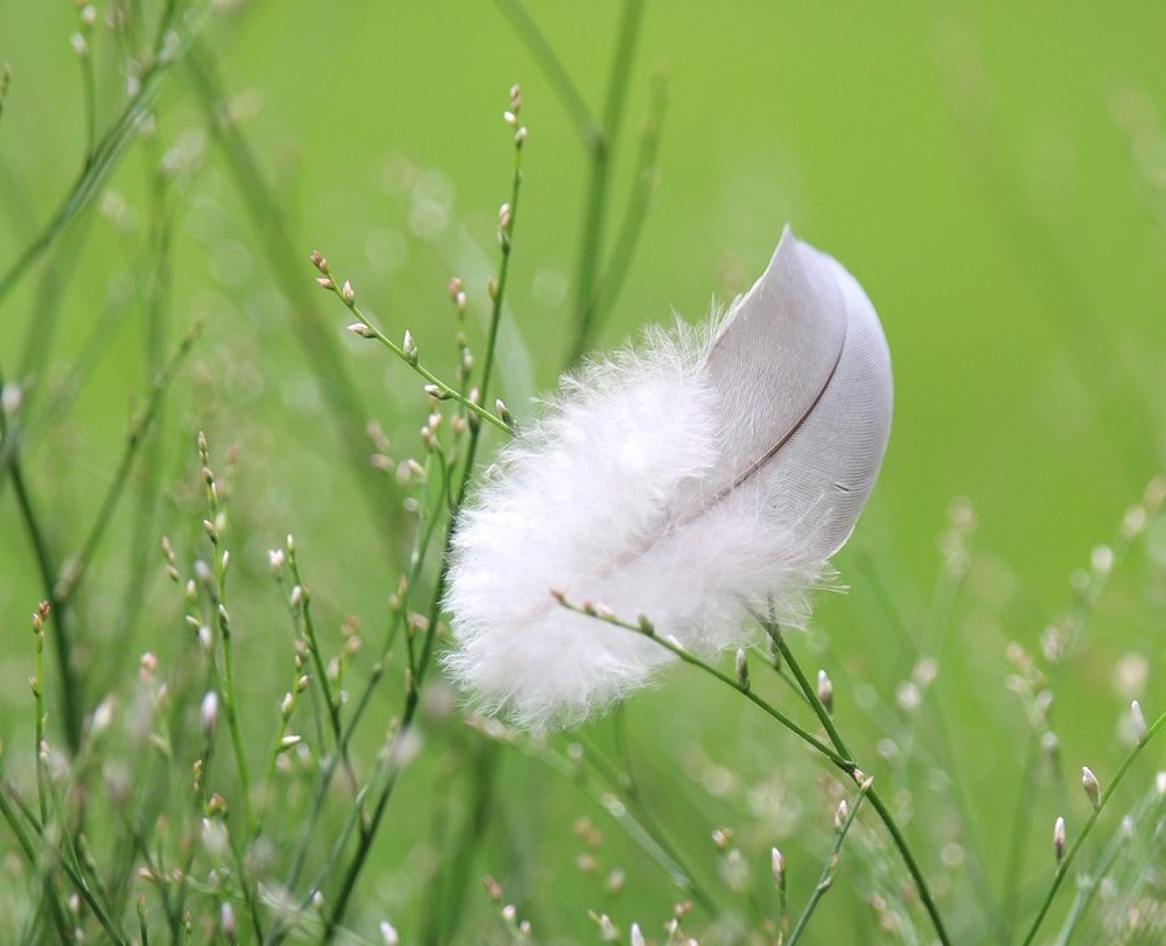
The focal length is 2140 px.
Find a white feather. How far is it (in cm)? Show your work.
Location: (671, 496)
Opposite edges: (462, 685), (872, 312)
Span in the image = sqrt((872 - 462)**2 + (685 - 312)**2) = 554 px
Physical span ~ 4.8 cm
Depth = focal length * physical span / span in the image = 2140 * 4.8 / 554 = 18.5 cm
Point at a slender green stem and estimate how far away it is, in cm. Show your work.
Location: (294, 290)
Opposite edges: (196, 48), (392, 552)
Span in the image = sqrt((392 - 196)**2 + (552 - 48)**2) = 541 px
Physical span ~ 6.8 cm
Depth = focal length * physical span / span in the image = 2140 * 6.8 / 541 = 26.9 cm
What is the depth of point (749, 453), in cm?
18.4
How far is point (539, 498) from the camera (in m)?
0.185
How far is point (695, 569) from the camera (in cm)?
18.1
